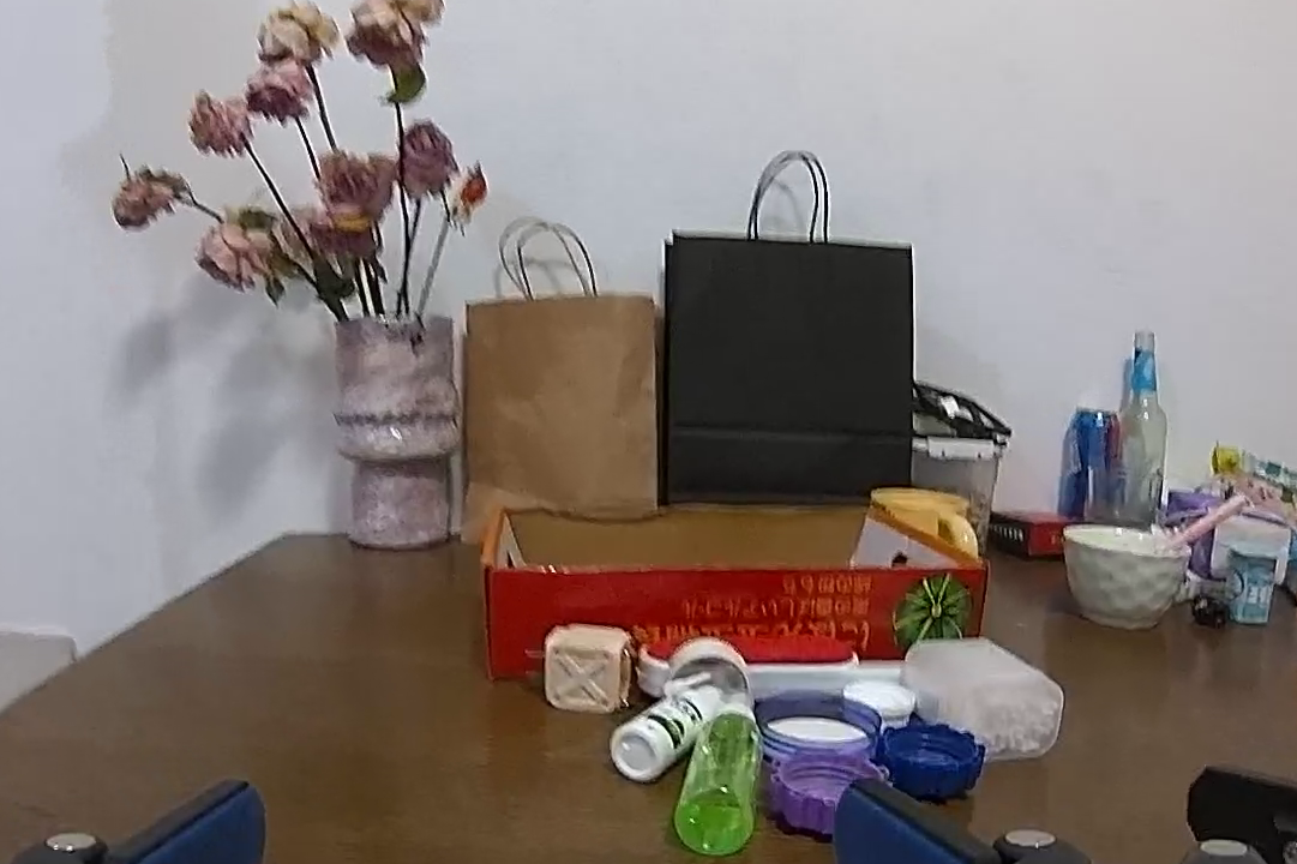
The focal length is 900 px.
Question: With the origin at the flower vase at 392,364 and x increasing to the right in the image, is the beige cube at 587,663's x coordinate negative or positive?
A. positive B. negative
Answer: A

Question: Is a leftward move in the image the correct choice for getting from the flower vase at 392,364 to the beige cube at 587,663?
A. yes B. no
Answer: B

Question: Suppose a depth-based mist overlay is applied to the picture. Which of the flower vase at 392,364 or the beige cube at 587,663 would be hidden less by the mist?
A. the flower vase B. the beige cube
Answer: B

